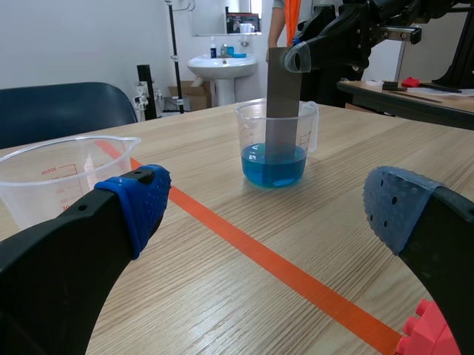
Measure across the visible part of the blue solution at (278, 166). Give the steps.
Physical size ≈ 7.4 cm
Edges: (242, 162), (304, 169)
Size in the image = √((304 - 242)² + (169 - 162)²) = 62 px
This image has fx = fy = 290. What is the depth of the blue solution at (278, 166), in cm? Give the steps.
Depth = focal length × physical size / size in the image = 290 × 7.4 / 62 = 34.6 cm
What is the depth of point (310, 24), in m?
0.331
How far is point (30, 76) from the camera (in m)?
1.784
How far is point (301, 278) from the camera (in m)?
0.215
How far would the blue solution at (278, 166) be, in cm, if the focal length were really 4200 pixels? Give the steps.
Depth = focal length × physical size / size in the image = 4200 × 7.4 / 62 = 501.3 cm
